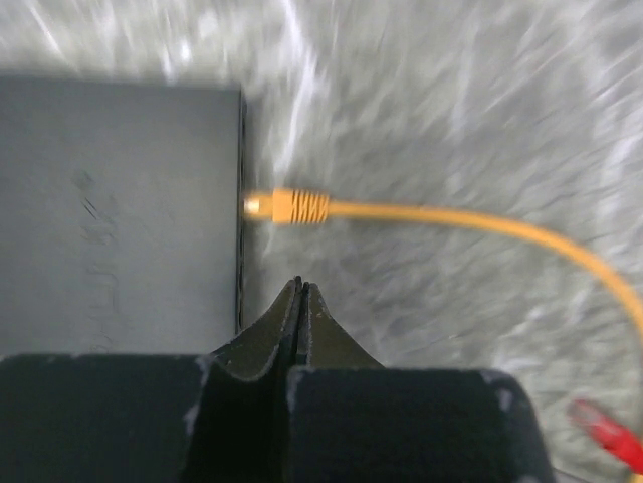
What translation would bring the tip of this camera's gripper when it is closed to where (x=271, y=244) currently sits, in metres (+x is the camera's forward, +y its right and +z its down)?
(0.021, -0.015, -0.018)

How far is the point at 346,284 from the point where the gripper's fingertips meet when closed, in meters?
0.032

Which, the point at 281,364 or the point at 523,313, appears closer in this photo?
the point at 281,364

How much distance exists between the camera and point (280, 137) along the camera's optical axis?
164mm

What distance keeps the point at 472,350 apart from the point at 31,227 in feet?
0.628

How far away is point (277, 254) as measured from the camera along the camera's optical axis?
171 mm

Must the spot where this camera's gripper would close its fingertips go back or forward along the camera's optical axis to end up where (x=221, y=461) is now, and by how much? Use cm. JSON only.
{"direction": "back", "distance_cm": 10.6}

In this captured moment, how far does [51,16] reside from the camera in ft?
0.491

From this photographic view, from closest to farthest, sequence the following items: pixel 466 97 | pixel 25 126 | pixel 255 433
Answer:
pixel 255 433, pixel 25 126, pixel 466 97

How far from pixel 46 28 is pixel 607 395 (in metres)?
0.302

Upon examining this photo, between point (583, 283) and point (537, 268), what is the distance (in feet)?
0.085

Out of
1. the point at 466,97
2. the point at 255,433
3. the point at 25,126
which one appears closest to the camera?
the point at 255,433

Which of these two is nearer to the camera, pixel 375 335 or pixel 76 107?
pixel 76 107

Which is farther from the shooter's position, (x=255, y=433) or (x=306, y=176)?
(x=306, y=176)

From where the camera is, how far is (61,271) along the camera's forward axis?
144 millimetres

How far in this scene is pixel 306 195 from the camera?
0.156 metres

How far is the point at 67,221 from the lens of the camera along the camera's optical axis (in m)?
0.141

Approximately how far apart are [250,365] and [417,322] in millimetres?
125

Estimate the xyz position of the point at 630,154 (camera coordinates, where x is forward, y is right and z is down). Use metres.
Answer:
(0.180, 0.144, -0.041)

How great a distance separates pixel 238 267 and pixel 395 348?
83 mm

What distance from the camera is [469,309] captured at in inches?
7.23

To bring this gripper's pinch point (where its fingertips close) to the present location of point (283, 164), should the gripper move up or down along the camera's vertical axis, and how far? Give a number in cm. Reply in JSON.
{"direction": "up", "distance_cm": 5.1}

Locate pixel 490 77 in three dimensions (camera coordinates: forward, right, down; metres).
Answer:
(0.169, 0.074, -0.072)

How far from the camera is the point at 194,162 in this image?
144 millimetres

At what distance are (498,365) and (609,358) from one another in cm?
5.9

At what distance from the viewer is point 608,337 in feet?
0.633

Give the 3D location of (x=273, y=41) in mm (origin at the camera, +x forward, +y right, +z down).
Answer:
(159, -19, -82)
